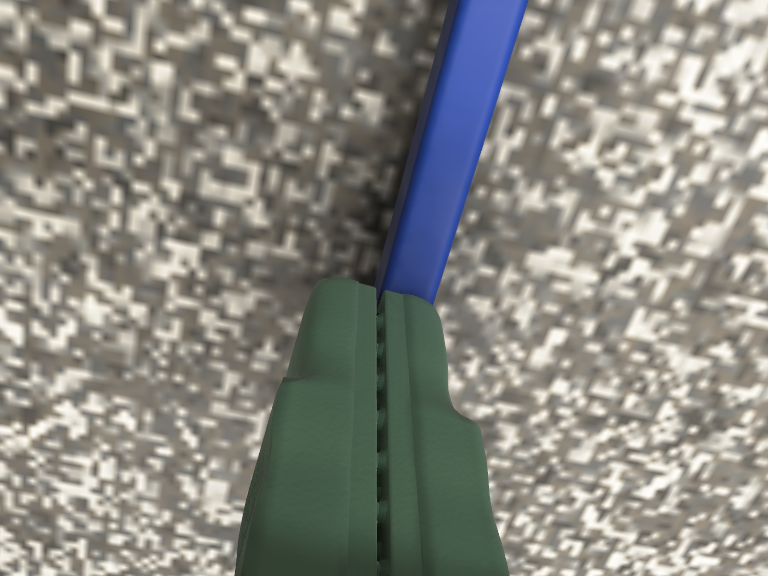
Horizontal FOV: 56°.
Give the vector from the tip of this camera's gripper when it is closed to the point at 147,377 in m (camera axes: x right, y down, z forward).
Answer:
(-0.045, 0.018, 0.004)

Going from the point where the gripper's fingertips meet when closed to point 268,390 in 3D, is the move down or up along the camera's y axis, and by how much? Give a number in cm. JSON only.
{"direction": "down", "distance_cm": 2.1}

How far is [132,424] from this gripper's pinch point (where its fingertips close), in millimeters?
59

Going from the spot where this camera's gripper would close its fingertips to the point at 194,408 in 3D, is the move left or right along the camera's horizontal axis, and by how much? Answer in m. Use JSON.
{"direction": "left", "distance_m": 0.037}

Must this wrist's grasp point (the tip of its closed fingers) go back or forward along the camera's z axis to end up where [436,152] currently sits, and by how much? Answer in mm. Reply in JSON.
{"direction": "back", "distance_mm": 32}

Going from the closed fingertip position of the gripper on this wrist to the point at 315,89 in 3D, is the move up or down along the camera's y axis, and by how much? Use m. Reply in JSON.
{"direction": "up", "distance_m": 0.034}

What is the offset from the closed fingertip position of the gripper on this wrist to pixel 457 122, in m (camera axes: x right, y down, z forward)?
(0.015, -0.026, -0.035)

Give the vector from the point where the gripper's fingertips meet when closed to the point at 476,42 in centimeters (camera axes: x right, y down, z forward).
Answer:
(1.8, -3.6, -4.0)

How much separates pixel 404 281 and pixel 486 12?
0.045m

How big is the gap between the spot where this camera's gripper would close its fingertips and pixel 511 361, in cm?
3.4

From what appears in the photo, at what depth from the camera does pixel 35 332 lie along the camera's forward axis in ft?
0.474

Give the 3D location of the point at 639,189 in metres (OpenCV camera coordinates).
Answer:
(0.047, -0.018, 0.132)

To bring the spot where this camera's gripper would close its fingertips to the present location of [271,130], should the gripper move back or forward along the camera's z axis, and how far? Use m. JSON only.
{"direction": "back", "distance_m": 0.020}

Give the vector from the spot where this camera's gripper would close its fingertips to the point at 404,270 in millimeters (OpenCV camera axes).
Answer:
(7, -3, -23)

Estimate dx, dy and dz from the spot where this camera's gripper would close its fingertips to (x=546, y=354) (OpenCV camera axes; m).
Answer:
(0.038, 0.014, 0.003)

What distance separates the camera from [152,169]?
12.9 cm

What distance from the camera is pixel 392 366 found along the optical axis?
0.104 metres

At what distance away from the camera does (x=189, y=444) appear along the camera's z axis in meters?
0.159
